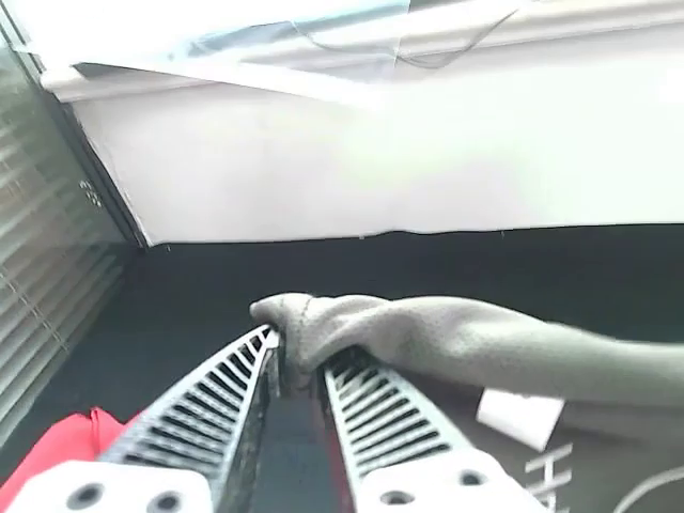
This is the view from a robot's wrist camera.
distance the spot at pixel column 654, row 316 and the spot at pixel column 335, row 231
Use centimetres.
~44.5 cm.
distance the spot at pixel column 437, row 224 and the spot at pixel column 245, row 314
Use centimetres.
~31.5 cm.
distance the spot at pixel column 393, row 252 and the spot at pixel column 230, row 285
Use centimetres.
~24.9 cm.
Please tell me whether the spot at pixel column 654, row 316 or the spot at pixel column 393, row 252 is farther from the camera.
The spot at pixel column 393, row 252.
